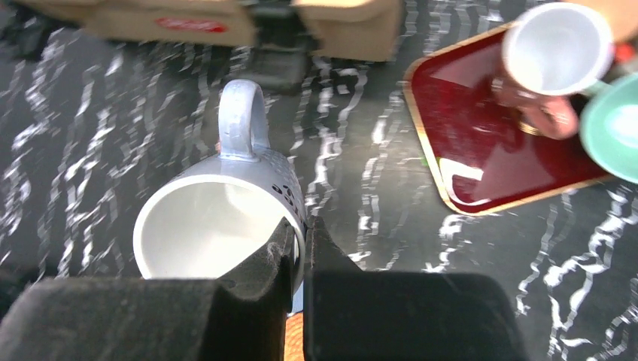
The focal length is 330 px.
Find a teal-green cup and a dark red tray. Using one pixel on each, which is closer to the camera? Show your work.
Teal-green cup: pixel (610, 112), depth ≈ 29.6 cm
Dark red tray: pixel (501, 167), depth ≈ 32.8 cm
Comparison: 29.6 < 32.8
Answer: teal-green cup
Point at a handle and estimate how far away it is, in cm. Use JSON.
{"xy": [242, 108], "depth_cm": 13.1}
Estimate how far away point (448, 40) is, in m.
0.344
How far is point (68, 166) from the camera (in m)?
0.458
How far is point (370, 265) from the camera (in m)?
0.359
